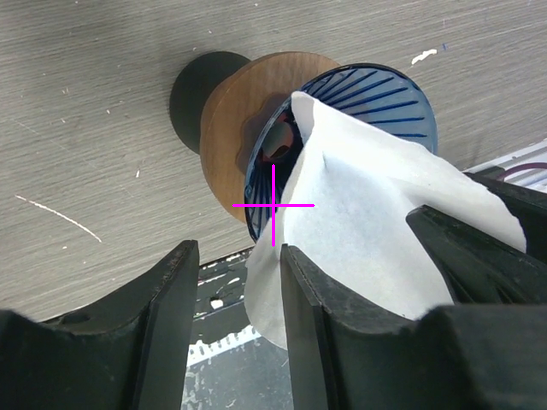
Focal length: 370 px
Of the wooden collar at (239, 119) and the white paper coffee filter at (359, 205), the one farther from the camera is the wooden collar.
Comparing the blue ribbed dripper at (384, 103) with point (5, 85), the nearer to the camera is the blue ribbed dripper at (384, 103).
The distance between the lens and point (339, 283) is 4.0 in.
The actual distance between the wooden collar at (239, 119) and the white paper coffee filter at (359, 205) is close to 2.9 in.
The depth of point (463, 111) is 17.6 in.
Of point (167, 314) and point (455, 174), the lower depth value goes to point (167, 314).
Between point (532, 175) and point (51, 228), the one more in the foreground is point (51, 228).
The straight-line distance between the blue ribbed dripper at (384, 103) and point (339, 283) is 3.9 in.
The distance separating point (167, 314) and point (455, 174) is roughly 4.7 in.
